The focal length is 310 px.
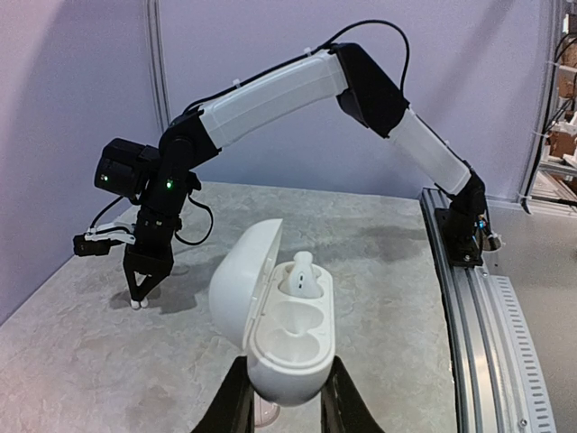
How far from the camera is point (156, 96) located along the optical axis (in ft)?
2.594

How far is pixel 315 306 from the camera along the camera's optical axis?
94mm

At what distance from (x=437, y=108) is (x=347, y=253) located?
16.42 inches

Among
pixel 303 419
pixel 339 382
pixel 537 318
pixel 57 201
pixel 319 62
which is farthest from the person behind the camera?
pixel 57 201

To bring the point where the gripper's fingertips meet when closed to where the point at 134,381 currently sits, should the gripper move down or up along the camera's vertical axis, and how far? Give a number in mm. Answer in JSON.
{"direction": "down", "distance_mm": 161}

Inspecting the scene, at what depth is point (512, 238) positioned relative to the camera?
0.543m

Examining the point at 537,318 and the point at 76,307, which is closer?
the point at 537,318

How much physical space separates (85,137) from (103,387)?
516mm

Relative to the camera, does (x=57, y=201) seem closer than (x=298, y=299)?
No

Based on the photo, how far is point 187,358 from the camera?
0.352 metres

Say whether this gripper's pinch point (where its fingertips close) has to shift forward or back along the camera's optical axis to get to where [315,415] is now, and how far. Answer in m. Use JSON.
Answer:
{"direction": "forward", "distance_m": 0.192}

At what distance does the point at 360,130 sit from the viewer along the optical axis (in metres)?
0.715

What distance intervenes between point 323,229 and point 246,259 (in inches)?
20.80

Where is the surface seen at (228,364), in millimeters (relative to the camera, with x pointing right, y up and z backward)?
(-72, -190, -346)

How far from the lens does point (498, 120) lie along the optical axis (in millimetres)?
602

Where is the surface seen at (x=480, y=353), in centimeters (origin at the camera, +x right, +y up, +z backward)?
(26.3, -19.0, -32.6)

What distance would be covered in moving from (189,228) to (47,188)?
31.8 centimetres

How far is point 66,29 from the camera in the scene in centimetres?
44.2

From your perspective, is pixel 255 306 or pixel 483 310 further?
pixel 483 310

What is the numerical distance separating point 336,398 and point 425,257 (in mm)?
506

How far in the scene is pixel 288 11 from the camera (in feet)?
2.024

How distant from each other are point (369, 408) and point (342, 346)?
94 millimetres

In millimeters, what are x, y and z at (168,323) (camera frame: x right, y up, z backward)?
(-171, -161, -404)

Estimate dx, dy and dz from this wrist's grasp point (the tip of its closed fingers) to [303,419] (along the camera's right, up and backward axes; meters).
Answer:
(0.018, -0.173, -0.188)

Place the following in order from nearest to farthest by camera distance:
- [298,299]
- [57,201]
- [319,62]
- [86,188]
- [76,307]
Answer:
1. [298,299]
2. [319,62]
3. [76,307]
4. [57,201]
5. [86,188]

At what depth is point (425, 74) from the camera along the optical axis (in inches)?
23.94

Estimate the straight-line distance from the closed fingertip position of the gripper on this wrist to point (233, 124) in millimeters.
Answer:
307
